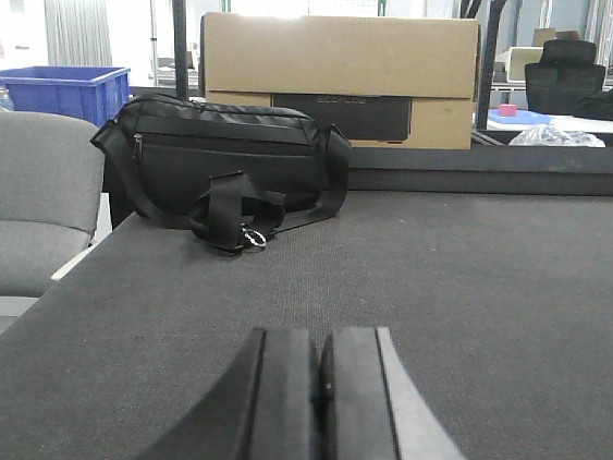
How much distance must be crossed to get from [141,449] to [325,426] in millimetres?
301

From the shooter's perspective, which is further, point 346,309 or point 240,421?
point 346,309

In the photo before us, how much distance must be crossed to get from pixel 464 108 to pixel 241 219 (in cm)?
45.4

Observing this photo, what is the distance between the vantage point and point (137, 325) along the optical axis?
18.94 inches

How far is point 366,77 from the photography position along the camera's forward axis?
0.88 meters

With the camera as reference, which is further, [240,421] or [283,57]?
[283,57]

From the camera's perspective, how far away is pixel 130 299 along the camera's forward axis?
1.745 ft

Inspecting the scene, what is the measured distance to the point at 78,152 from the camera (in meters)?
1.16

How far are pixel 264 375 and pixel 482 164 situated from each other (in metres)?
0.88

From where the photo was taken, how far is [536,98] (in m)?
3.05

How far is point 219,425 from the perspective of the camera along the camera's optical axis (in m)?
0.08

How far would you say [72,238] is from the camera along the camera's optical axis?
1165mm

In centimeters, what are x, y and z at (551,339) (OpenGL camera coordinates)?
(20.9, -9.3, -46.4)

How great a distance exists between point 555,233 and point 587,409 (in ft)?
1.32

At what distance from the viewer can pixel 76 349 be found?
446mm

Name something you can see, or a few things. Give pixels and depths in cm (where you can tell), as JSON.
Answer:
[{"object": "black strap bag", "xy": [225, 168]}, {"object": "grey chair", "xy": [29, 207], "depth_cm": 118.1}, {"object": "blue bin", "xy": [60, 89], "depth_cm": 142.0}, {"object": "wide dark grey woven belt", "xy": [227, 213], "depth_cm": 63.3}]

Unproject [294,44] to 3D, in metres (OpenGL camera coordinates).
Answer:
(-0.020, 0.304, -0.871)

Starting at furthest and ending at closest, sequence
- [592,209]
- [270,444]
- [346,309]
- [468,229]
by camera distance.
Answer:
[592,209] → [468,229] → [346,309] → [270,444]
